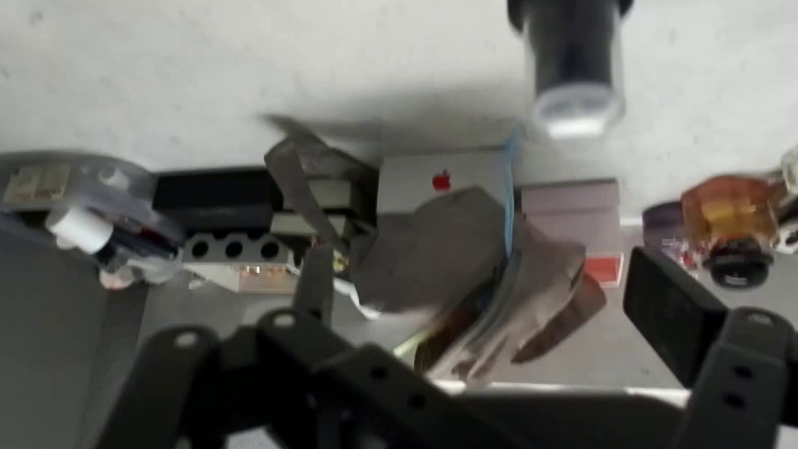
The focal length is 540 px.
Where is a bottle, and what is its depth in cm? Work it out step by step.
Location: (725, 206)
Opposite edges: (722, 176), (741, 287)
Size in the image = √((741 − 722)² + (287 − 176)²) = 113 px
Actual size ≈ 8.5 cm
Depth = focal length × actual size ÷ size in the image = 540 × 8.5 ÷ 113 = 40.6 cm
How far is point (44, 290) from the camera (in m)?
0.544
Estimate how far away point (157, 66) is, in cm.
31.8
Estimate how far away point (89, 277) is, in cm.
60.7
